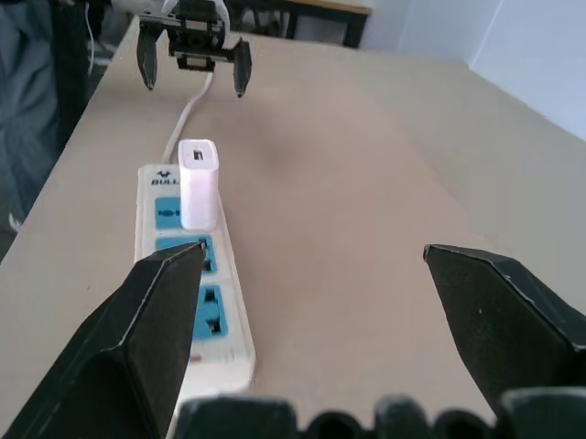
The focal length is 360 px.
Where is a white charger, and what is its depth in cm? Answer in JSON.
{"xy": [198, 155], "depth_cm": 22.2}
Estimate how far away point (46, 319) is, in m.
0.207
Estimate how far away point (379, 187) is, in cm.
38.3
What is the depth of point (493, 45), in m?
0.764
